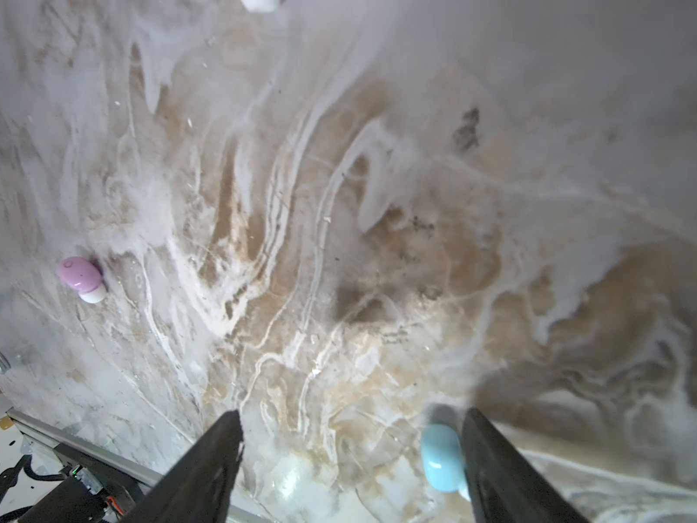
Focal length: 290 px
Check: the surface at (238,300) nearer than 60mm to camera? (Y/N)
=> N
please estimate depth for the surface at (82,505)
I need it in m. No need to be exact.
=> Close to 0.34m.
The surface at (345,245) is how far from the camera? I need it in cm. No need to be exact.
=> That's 10cm.
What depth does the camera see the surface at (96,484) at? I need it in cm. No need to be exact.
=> The surface at (96,484) sits about 35cm away.
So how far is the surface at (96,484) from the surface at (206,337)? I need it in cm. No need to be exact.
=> Just about 36cm.
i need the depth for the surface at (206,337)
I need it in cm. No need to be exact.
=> 16cm.
